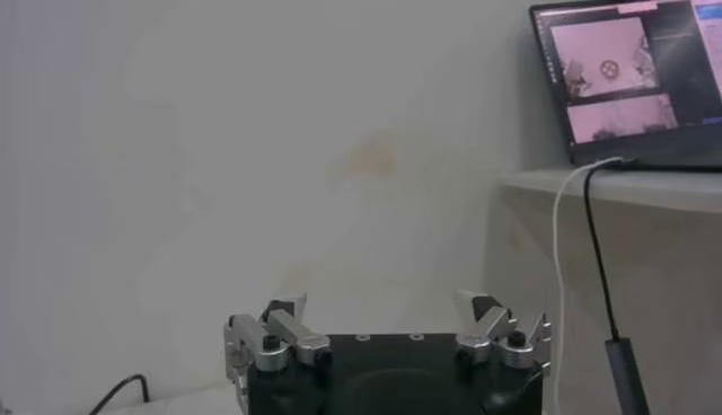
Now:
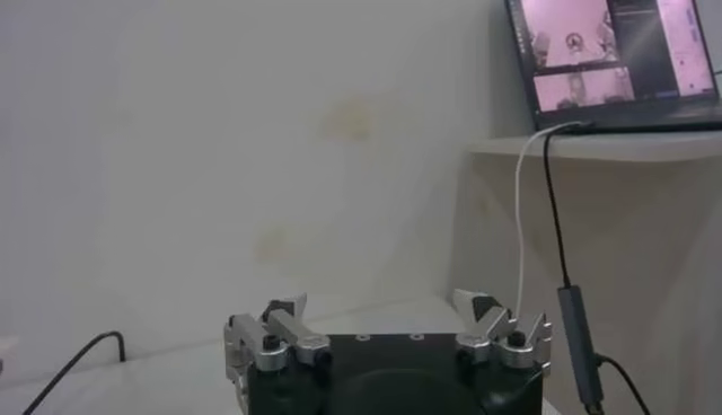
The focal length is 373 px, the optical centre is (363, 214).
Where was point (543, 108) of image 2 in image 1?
[578, 140]
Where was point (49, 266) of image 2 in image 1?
[78, 306]
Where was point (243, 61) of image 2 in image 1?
[268, 99]
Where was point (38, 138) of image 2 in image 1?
[71, 180]
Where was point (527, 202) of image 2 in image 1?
[562, 235]
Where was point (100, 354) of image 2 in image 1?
[126, 396]
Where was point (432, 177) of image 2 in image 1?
[461, 211]
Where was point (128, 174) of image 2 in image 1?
[155, 213]
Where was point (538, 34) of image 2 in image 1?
[570, 62]
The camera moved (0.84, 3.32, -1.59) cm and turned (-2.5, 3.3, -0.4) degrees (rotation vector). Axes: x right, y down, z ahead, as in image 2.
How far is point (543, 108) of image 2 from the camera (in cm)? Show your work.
Match in image 1: (578, 140)
Lens distortion: small
With the camera's turn undone = (578, 140) rotated by (2.5, -3.3, 0.4) degrees = (553, 127)
Disparity in y = 127 - 108 = 19 px
Pixels from centre = 127 - 214 = -87 px
Depth = (focal length · move down - pixels from centre · move ahead) / disparity = (373 · 3.32 - (-87) · (-1.59)) / 19 = (1238.36 - 138.33) / 19 = 1100.03 / 19 = 57.9 cm
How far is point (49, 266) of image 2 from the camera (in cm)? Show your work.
Match in image 1: (78, 306)
Lens distortion: small
With the camera's turn undone = (78, 306) rotated by (2.5, -3.3, 0.4) degrees = (45, 291)
Disparity in y = 291 - 266 = 25 px
Pixels from centre = 291 - 214 = 77 px
Depth = (focal length · move down - pixels from centre · move ahead) / disparity = (373 · 3.32 - 77 · (-1.59)) / 25 = (1238.36 - (-122.43)) / 25 = 1360.79 / 25 = 54.4 cm
